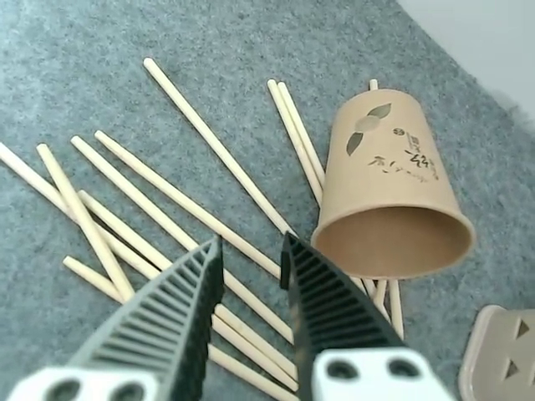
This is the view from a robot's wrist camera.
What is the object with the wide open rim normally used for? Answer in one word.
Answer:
Drinking
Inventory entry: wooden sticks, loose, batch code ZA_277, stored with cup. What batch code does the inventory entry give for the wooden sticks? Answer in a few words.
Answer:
Batch code ZA_277
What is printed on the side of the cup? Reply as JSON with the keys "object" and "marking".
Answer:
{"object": "cup", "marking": "leaves and dark writing"}
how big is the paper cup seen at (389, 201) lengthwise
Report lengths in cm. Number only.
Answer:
10.1
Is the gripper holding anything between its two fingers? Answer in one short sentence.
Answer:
No, the gripper's fingers are open with nothing clearly held between them.
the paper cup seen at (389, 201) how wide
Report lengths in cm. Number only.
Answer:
6.2
